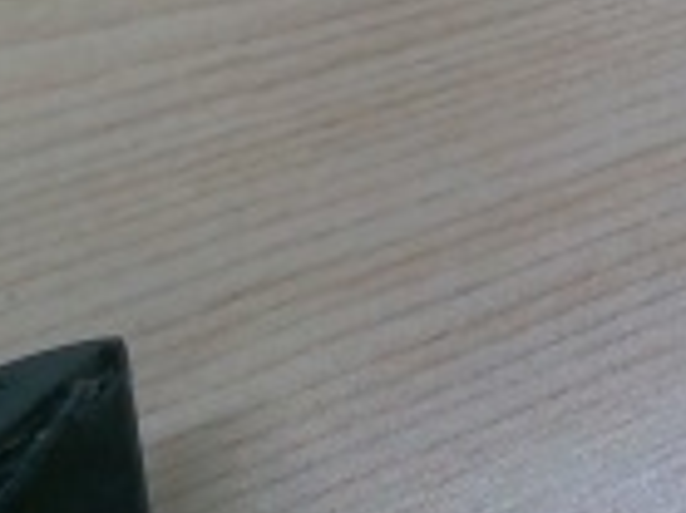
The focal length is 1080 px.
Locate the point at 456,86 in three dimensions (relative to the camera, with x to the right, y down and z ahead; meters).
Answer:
(0.014, -0.020, 0.125)

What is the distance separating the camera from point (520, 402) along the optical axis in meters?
0.106

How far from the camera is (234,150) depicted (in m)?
0.126

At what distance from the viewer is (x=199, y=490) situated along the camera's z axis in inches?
4.22

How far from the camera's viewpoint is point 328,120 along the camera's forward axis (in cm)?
12.6

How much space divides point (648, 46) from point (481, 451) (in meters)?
0.053

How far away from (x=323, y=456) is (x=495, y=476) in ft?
0.056

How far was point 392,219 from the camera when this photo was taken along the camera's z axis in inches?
4.65

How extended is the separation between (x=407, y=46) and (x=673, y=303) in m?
0.045

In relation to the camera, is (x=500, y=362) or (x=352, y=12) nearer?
(x=500, y=362)

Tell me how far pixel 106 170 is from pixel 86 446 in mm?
53

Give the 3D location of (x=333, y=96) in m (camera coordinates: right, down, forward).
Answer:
(-0.001, -0.018, 0.127)

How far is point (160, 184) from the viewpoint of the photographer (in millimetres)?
125

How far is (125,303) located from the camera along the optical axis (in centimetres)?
11.8

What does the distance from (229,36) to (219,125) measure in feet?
0.042

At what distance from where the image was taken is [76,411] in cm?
7.9

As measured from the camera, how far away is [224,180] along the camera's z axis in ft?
0.407

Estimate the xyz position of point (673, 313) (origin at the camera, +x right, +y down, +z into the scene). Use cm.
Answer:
(3.4, 0.6, 10.7)
